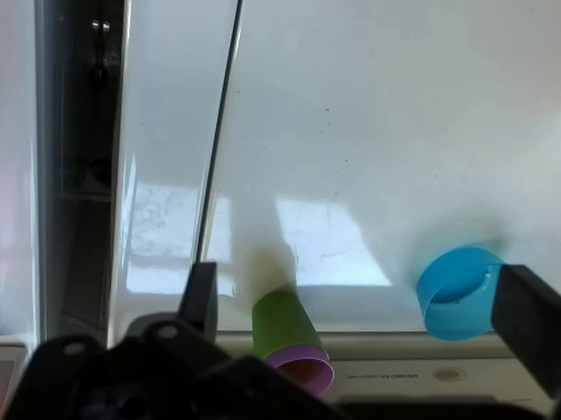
When the round light-blue plastic bowl @ (457, 299) and the spot at (510, 35) are compared by camera distance, the farther is the round light-blue plastic bowl @ (457, 299).
From the camera's viewpoint, the farther of the spot at (30, 140) and the spot at (427, 363) is the spot at (427, 363).
Looking through the camera, the spot at (235, 248) is about fifty-three centimetres away.
The distance separating the round light-blue plastic bowl @ (457, 299) and the spot at (510, 35) is roughly twenty-nine centimetres.
Comparing the spot at (431, 80) with the spot at (357, 241), the nearer to the camera is the spot at (431, 80).
The spot at (165, 184) sits forty-seven centimetres from the camera.
The spot at (30, 140) and the spot at (165, 184) are twelve centimetres apart.
